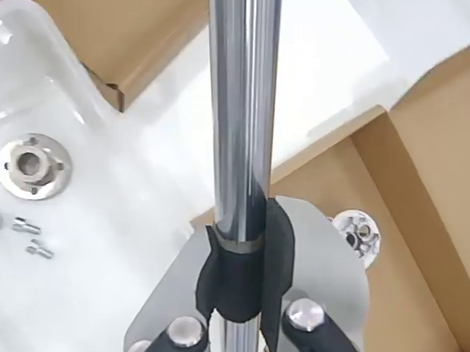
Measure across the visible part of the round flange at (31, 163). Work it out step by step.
Real size: about 5.6 cm
Opposite edges: (21, 136), (45, 198)
Size in pixels = sqrt((45 - 21)^2 + (198 - 136)^2) = 66 px
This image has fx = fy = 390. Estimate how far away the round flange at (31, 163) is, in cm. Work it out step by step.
Distance from the camera = focal length * real size / size in pixels = 390 * 5.6 / 66 = 33.1 cm
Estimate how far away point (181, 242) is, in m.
0.367
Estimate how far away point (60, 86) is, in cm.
33.6
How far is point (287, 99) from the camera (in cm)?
39.5
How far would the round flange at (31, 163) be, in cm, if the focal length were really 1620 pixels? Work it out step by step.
Distance from the camera = focal length * real size / size in pixels = 1620 * 5.6 / 66 = 137.5 cm
